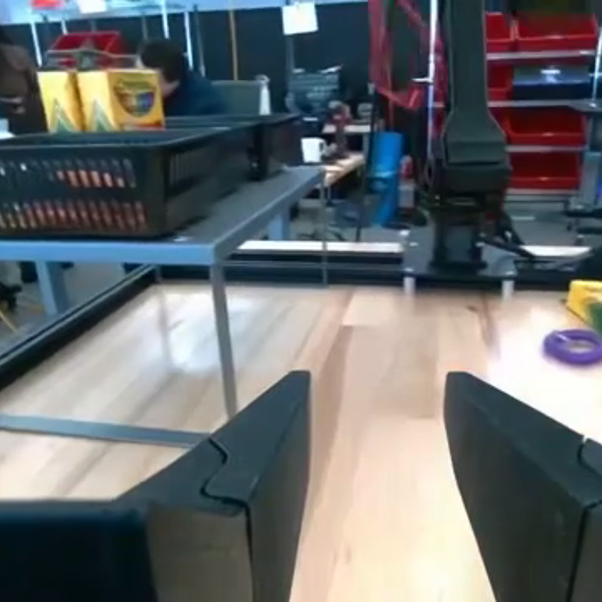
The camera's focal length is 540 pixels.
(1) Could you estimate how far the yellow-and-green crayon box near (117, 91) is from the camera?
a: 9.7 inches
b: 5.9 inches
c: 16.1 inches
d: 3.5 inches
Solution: c
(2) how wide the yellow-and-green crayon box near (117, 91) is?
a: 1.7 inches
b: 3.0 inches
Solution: a
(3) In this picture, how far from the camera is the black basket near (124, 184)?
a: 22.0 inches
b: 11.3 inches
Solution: b
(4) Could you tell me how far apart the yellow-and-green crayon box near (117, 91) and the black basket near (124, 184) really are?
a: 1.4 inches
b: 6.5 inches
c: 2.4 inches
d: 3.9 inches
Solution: b
